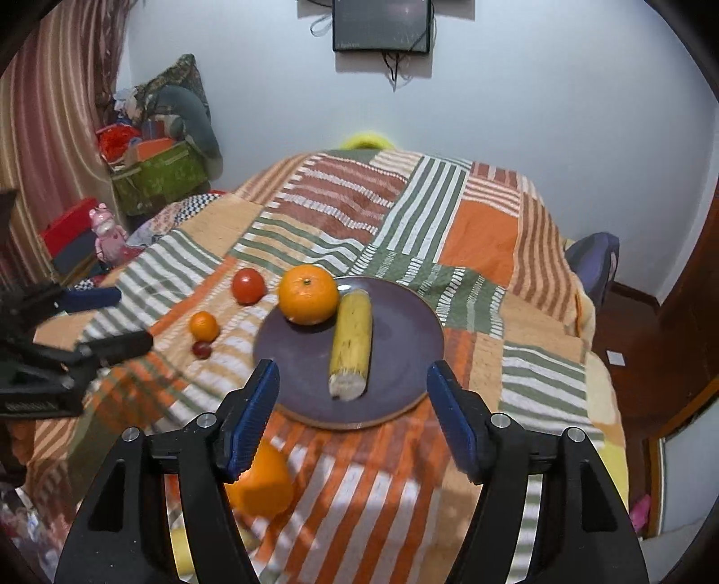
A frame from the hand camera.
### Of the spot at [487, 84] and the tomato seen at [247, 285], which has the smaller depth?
The tomato seen at [247, 285] is closer.

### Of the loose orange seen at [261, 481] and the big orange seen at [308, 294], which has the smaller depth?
The loose orange is closer.

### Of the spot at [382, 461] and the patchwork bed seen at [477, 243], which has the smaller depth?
The spot at [382, 461] is closer.

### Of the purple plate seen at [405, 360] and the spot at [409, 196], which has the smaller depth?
The purple plate seen at [405, 360] is closer.

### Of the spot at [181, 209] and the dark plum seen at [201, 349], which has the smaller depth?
The dark plum seen at [201, 349] is closer.

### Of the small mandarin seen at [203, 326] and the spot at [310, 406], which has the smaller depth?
The spot at [310, 406] is closer.

